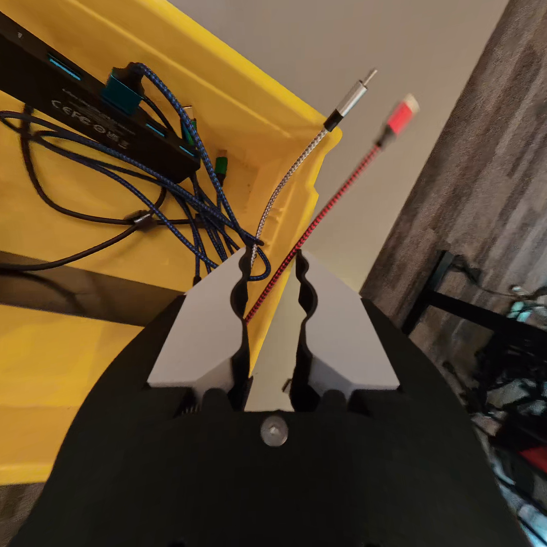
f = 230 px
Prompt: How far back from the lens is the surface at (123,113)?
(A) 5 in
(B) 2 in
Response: (A) 5 in

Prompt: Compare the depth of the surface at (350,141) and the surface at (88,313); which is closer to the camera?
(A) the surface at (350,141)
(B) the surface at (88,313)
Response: (B) the surface at (88,313)

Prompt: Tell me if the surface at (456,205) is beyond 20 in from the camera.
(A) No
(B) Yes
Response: (B) Yes

